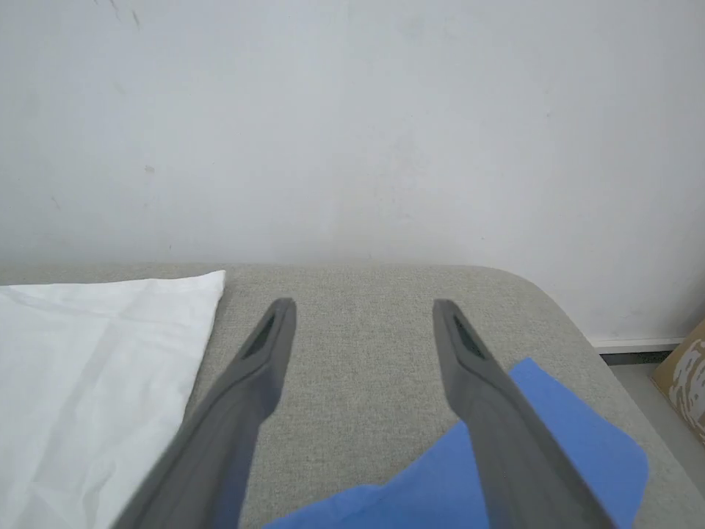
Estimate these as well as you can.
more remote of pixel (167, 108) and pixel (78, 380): pixel (167, 108)
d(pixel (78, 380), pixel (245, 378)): 220 mm
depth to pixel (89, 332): 268 mm
